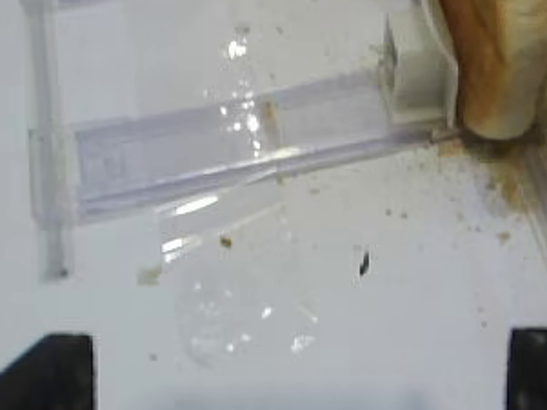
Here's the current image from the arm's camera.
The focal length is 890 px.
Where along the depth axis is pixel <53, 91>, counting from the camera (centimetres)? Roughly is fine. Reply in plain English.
Measured from the camera, pixel <53, 91> is 34 cm away.
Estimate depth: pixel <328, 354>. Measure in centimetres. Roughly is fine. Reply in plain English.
Pixel <328, 354> has a depth from the camera of 28 cm.
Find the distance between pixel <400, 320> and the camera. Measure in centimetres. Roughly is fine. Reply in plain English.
The scene depth at pixel <400, 320> is 29 cm.
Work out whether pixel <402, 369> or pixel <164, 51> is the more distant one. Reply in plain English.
In terms of distance to the camera, between pixel <402, 369> and pixel <164, 51> the larger belongs to pixel <164, 51>.
